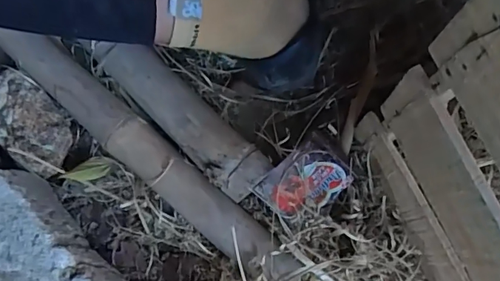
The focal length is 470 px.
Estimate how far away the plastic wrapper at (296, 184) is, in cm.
47.3
